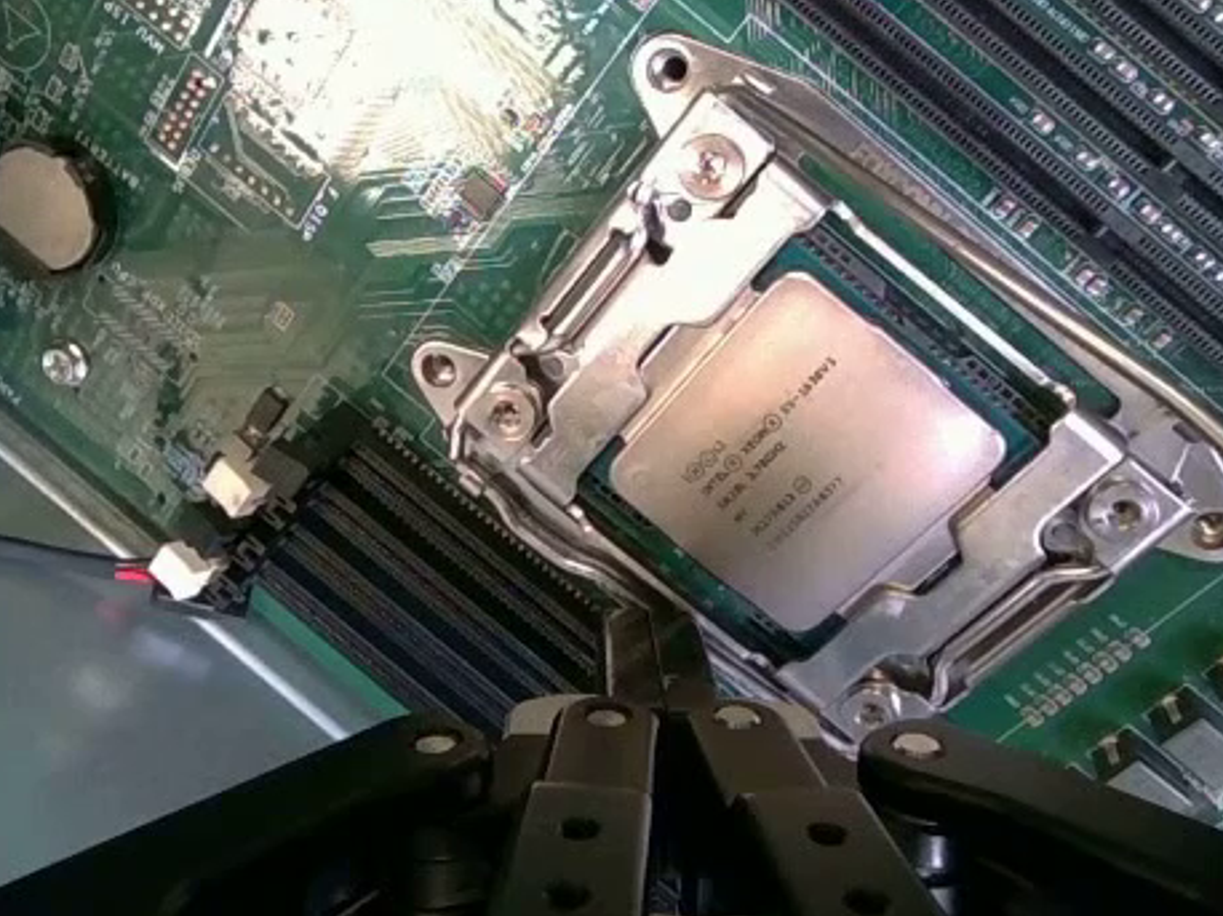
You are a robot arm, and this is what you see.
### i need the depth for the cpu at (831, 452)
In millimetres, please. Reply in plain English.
The cpu at (831, 452) sits 141 mm from the camera.

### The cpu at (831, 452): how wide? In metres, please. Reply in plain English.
The span of the cpu at (831, 452) from edge to edge is 0.039 m.

